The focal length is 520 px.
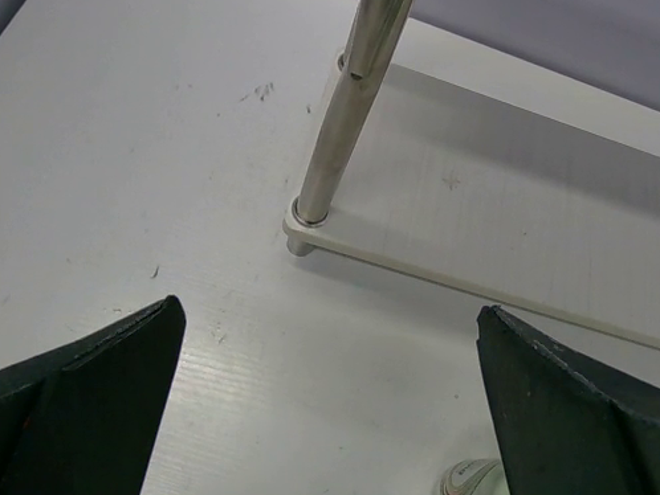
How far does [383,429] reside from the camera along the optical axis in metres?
0.42

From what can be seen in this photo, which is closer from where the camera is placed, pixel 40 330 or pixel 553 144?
pixel 40 330

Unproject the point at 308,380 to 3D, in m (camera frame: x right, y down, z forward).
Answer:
(-0.018, 0.110, 0.426)

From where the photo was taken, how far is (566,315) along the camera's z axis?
0.43m

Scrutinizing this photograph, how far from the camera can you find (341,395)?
0.43m

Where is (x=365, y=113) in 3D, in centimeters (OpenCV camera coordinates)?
(2.0, -7.4, 28.7)

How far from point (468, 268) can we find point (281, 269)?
0.16 meters

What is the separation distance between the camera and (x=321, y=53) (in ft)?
1.82

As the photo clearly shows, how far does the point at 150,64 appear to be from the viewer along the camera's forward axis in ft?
1.68

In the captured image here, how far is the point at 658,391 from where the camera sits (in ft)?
0.27

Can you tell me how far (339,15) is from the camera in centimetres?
58.1

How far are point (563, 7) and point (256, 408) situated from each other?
1.672 feet

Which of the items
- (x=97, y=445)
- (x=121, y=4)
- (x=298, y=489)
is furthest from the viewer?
(x=121, y=4)

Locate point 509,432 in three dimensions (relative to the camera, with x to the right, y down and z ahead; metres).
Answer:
(0.042, 0.043, 0.119)

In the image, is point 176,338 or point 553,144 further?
point 553,144

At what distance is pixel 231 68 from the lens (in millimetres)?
528

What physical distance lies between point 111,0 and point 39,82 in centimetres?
12.0

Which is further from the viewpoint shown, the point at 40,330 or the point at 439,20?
the point at 439,20

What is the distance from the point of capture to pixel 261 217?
473mm

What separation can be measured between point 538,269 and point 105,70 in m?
0.44

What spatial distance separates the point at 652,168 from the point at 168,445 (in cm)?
50.8

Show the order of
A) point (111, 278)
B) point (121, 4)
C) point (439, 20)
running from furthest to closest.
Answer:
point (439, 20), point (121, 4), point (111, 278)

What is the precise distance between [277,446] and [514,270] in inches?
9.40
